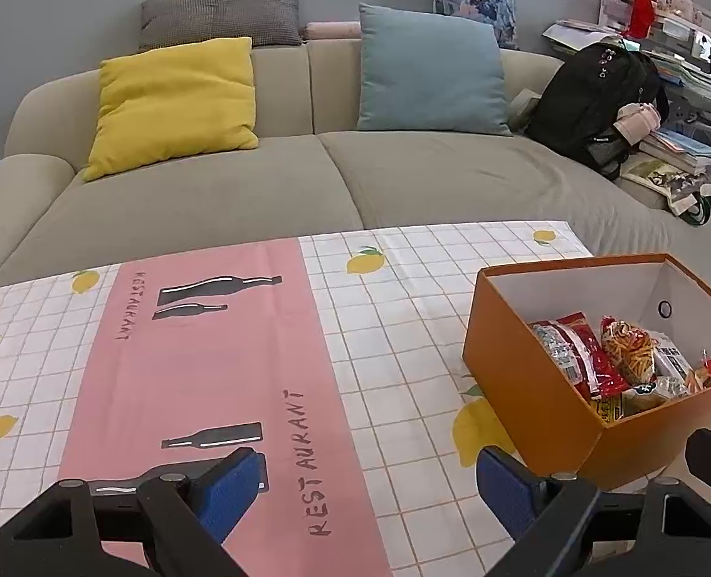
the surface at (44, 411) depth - 0.43 metres
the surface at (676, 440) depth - 0.34 metres
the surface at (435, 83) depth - 1.24 metres
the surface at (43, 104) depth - 1.13 metres
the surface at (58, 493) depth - 0.08 metres
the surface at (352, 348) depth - 0.52 metres
